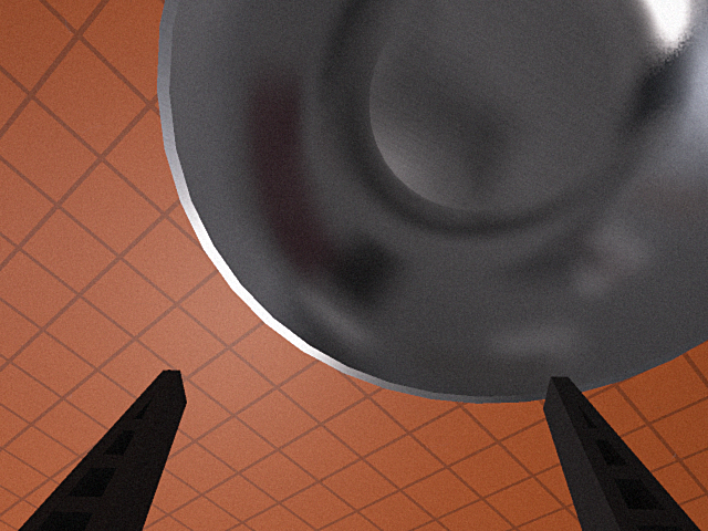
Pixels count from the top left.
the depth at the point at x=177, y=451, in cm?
26.5 centimeters
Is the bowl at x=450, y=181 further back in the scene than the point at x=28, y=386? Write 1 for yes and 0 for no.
0
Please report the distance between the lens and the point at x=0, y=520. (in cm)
30.7 centimeters
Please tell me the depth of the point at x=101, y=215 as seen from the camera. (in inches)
7.9 inches
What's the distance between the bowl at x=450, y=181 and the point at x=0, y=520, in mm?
308 millimeters
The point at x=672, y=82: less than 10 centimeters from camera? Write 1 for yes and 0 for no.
0
